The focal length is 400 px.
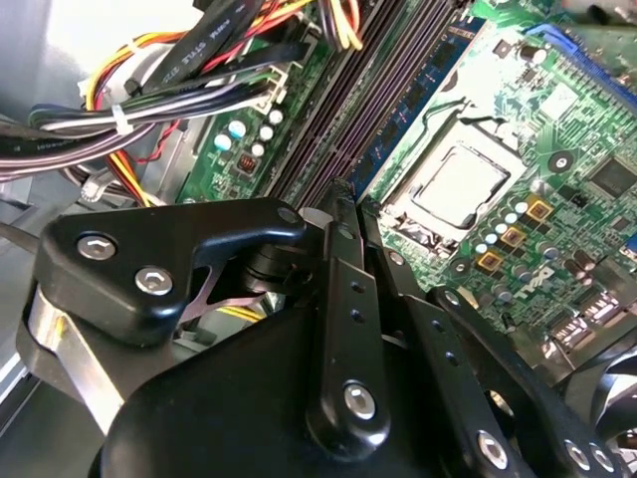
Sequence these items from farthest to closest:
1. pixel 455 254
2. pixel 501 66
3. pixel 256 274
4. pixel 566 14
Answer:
pixel 455 254 → pixel 501 66 → pixel 566 14 → pixel 256 274

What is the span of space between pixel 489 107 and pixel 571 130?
43 mm

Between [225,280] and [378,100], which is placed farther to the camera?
[378,100]

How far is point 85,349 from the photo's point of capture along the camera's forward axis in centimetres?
6.7

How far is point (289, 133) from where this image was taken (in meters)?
0.178

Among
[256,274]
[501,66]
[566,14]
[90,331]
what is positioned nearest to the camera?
[90,331]

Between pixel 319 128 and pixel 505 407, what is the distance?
0.429 feet

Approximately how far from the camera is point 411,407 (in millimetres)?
75

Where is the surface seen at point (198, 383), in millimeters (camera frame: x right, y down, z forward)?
(-18, 23, 61)

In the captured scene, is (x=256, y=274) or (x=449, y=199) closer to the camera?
(x=256, y=274)

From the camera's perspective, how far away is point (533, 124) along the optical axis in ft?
0.596

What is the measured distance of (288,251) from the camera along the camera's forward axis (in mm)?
106

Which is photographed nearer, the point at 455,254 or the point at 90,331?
the point at 90,331

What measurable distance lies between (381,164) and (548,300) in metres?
0.147

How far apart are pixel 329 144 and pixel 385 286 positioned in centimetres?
9.2

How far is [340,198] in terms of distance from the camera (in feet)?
0.493

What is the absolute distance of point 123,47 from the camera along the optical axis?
163 millimetres

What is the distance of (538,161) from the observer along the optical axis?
0.191 m

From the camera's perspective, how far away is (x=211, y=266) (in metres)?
0.093

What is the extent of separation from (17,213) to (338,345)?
5.62 inches

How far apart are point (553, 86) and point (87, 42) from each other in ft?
0.701

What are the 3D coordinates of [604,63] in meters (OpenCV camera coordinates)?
(0.111, -0.067, 0.151)

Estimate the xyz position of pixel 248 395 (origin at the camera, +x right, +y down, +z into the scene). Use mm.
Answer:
(-11, 25, 63)
